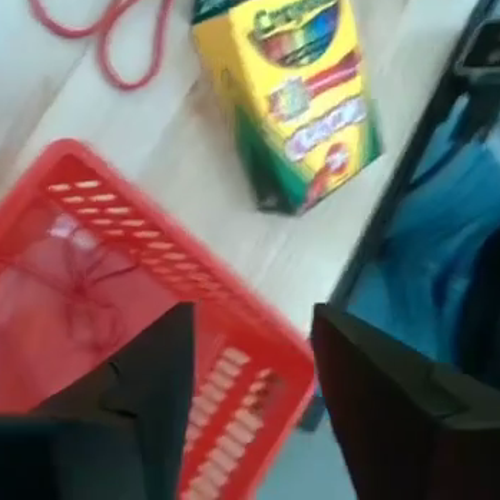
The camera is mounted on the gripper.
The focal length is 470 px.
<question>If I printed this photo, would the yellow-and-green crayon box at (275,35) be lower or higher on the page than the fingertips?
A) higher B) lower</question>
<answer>A) higher</answer>
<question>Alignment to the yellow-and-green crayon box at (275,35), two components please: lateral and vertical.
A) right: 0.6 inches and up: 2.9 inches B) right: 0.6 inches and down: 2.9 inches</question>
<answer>A) right: 0.6 inches and up: 2.9 inches</answer>
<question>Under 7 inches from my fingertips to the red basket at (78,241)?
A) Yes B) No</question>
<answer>A) Yes</answer>
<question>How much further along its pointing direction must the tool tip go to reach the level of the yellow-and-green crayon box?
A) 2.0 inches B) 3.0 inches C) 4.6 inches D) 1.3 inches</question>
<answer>C) 4.6 inches</answer>
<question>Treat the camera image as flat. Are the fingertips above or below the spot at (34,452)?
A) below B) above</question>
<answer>B) above</answer>
